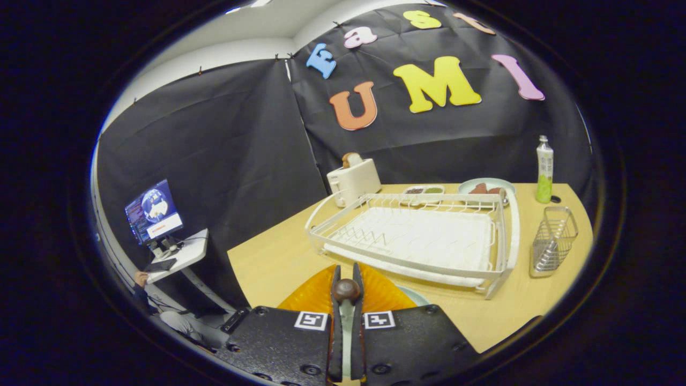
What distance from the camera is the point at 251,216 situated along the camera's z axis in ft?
2.956

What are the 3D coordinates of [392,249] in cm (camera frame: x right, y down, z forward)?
(8.9, 12.1, 32.7)

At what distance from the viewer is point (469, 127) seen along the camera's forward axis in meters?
0.535

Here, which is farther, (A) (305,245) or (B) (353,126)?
(B) (353,126)

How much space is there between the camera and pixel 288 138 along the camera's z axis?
102.5cm

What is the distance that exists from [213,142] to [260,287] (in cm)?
90.8

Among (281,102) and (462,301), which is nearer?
(462,301)

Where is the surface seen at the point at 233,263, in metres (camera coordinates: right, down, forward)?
(-0.358, 0.238, 0.412)

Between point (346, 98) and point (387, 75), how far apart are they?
30.5cm

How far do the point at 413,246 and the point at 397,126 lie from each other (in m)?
0.684

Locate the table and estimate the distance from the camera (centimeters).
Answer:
[268, 257], 42.1 centimeters

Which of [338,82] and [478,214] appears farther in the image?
[338,82]

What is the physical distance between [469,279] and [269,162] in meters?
1.089

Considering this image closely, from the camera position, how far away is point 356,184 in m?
0.617

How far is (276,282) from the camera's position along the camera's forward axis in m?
0.305

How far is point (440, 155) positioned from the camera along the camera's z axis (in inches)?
26.92

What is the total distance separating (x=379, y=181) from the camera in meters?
0.732

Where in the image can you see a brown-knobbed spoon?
(347,290)

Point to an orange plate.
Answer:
(316,294)

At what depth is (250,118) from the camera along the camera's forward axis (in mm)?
831
